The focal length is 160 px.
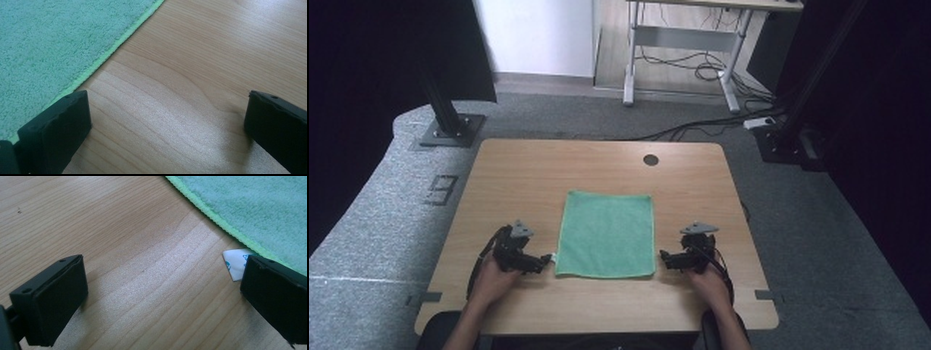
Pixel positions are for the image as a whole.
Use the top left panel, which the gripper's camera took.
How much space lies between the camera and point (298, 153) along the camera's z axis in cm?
5.9

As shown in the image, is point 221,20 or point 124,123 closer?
point 124,123

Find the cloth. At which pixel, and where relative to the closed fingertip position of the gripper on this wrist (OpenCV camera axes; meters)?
(54,46), offset (-0.086, -0.038, 0.010)

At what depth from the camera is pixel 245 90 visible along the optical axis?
107 mm

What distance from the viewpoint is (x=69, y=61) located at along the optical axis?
0.381 ft

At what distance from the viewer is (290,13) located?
139 millimetres

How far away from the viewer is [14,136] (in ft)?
0.298

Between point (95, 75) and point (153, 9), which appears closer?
point (95, 75)

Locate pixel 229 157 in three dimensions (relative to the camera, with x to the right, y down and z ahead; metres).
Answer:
(0.043, 0.040, 0.089)

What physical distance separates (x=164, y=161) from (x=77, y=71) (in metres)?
0.084

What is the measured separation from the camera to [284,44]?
0.124m

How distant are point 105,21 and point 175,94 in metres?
0.087

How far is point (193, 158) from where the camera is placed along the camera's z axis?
0.089 m

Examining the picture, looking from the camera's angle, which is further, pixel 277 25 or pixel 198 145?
pixel 277 25

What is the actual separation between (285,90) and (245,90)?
0.090 ft

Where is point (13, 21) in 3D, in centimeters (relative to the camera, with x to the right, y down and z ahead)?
(-12.0, -5.5, 13.4)

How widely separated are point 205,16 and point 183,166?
0.399 feet

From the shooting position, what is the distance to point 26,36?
127mm
